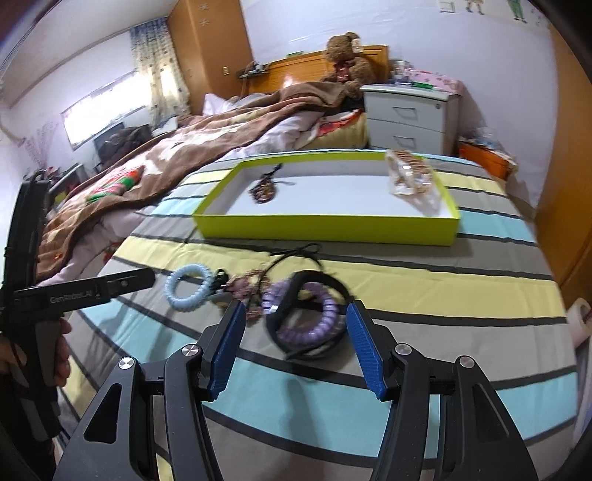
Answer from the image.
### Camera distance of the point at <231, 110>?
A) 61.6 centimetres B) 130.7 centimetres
B) 130.7 centimetres

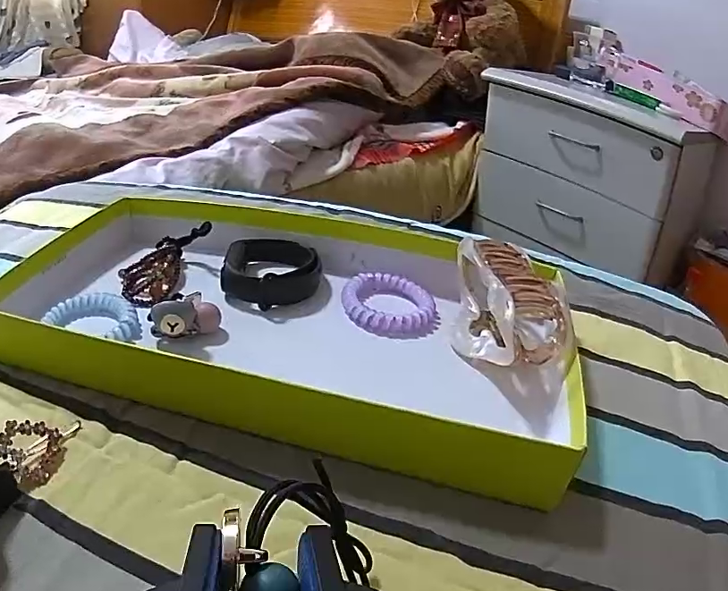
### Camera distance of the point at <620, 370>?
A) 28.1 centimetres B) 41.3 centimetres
A) 28.1 centimetres

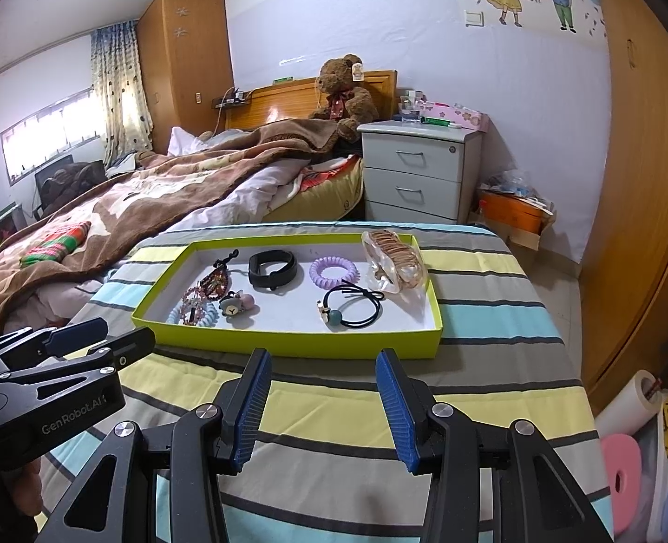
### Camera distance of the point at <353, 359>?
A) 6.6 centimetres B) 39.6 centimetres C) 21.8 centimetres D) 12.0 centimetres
C) 21.8 centimetres

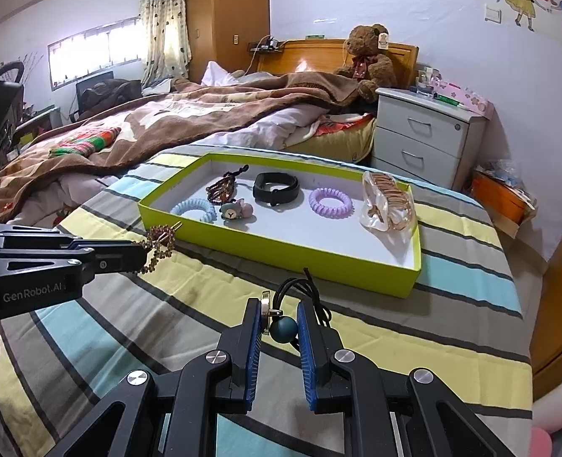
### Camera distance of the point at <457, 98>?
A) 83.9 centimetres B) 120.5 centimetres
A) 83.9 centimetres

